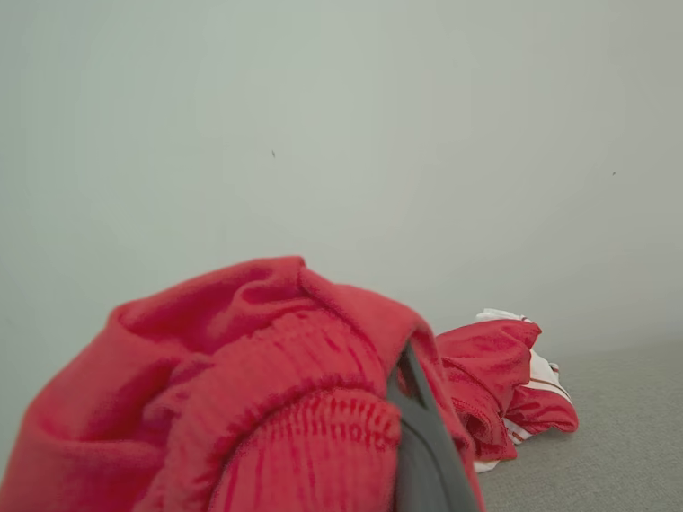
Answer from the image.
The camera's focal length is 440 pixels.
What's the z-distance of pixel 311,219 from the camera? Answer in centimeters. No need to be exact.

About 68 centimeters

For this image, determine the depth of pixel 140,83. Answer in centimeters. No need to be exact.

About 62 centimeters

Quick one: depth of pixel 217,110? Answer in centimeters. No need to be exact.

About 63 centimeters

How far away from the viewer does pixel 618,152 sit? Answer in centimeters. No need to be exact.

About 70 centimeters

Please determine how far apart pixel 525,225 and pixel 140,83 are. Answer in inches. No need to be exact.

About 23 inches

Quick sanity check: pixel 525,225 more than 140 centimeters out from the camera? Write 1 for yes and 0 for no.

0

